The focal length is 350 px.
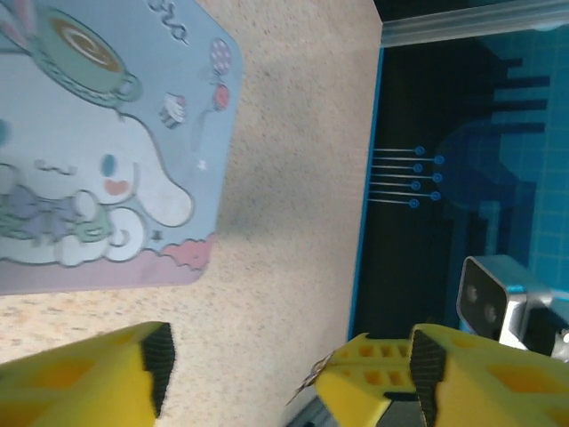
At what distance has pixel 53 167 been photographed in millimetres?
109

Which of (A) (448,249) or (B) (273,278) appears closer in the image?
(B) (273,278)

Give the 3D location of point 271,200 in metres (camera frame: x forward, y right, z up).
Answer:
(0.380, -0.014, 0.014)

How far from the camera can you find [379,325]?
0.726m

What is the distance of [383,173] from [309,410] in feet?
1.585

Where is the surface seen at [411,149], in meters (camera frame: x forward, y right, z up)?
(0.729, 0.268, 0.135)

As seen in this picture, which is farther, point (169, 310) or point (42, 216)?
point (169, 310)

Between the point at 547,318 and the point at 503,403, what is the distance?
137 mm

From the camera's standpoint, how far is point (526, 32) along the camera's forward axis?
0.646 metres

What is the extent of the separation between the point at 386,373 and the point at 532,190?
60.2cm

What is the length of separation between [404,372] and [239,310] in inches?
7.58

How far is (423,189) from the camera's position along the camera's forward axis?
71.0 centimetres

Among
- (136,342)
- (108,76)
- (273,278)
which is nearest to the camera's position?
(136,342)

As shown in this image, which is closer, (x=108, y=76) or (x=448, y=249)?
(x=108, y=76)

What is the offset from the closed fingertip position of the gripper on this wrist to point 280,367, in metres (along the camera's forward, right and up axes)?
(0.346, -0.006, -0.163)

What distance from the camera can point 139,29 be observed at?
131 mm

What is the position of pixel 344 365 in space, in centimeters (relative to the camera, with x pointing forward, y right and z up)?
(19.2, 3.3, -8.5)

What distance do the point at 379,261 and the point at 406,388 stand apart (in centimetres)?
57.8

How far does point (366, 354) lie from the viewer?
8.12 inches

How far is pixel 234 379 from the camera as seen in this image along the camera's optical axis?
0.347 meters

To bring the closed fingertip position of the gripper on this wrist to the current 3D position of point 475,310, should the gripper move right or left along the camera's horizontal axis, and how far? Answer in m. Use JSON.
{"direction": "right", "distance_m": 0.107}

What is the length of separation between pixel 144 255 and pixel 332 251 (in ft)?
1.464

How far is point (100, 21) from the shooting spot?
0.385 feet

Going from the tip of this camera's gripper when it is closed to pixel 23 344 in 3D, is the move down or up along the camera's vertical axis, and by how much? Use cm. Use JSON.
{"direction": "down", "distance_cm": 3.3}

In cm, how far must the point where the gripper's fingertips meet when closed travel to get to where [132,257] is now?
7.9

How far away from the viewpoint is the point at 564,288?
0.590m

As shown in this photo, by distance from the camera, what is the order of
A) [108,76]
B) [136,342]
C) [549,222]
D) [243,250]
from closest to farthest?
[136,342]
[108,76]
[243,250]
[549,222]
